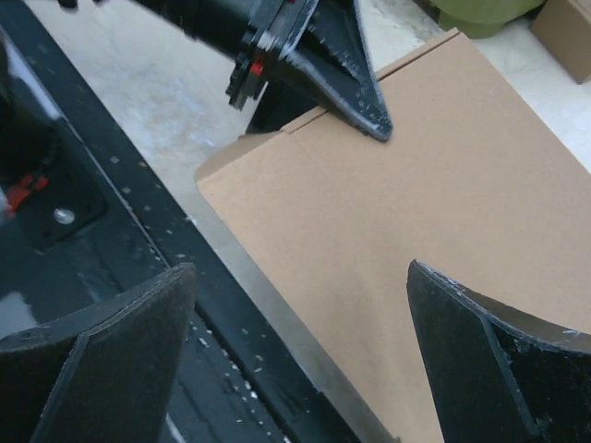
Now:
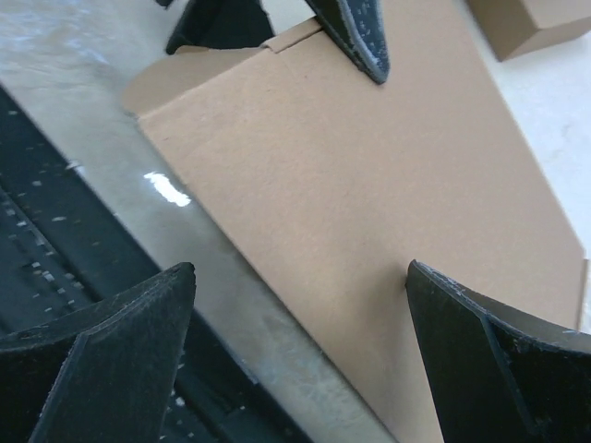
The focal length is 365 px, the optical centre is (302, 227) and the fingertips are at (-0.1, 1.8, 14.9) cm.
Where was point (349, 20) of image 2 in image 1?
[343, 106]
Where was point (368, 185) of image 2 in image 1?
[363, 217]
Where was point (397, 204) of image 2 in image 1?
[395, 232]
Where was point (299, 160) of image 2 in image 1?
[303, 202]
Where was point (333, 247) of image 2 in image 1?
[330, 265]
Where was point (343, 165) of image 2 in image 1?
[342, 205]
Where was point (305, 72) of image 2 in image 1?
[312, 143]
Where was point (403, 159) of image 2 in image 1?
[402, 196]
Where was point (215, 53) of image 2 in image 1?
[257, 137]
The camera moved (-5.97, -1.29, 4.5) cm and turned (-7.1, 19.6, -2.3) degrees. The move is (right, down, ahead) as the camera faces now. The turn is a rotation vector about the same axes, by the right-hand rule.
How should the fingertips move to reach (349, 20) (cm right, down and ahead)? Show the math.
Match in image 1: (343, 106)
Lens distortion: small
With the camera's turn undone = (343, 106) rotated by (7.1, -19.6, 2.3) degrees = (221, 49)
Disparity in x = 221 - 349 = -128 px
Pixels from centre = 221 - 302 = -81 px
Depth = (focal length · move right - pixels from centre · move ahead) / disparity = (365 · (-5.97) - (-81) · 4.5) / (-128) = (-2179.05 - (-364.5)) / (-128) = -1814.55 / (-128) = 14.2 cm
Right of the camera = (x - centre x) · depth / focal length = (349 - 302) · 14.2 / 365 = 1.8 cm
Down from the camera = (y - centre y) · depth / focal length = (20 - 227) · 14.2 / 365 = -8.1 cm
Offset = (right, down, depth) - fingertips = (1.8, -8.1, 14.2) - (-0.1, 1.8, 14.9) = (1.9, -9.9, -0.7) cm
Between the fingers? no
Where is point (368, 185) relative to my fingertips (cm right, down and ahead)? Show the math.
Match in image 1: (363, 217)
Lens distortion: small
With the camera's turn undone = (363, 217) rotated by (7.1, -19.6, 2.3) degrees = (238, 171)
Disparity in x = 238 - 368 = -130 px
Pixels from centre = 238 - 302 = -64 px
Depth = (focal length · move right - pixels from centre · move ahead) / disparity = (365 · (-5.97) - (-64) · 4.5) / (-130) = (-2179.05 - (-288)) / (-130) = -1891.05 / (-130) = 14.5 cm
Right of the camera = (x - centre x) · depth / focal length = (368 - 302) · 14.5 / 365 = 2.6 cm
Down from the camera = (y - centre y) · depth / focal length = (185 - 227) · 14.5 / 365 = -1.7 cm
Offset = (right, down, depth) - fingertips = (2.6, -1.7, 14.5) - (-0.1, 1.8, 14.9) = (2.7, -3.5, -0.4) cm
Between the fingers? no
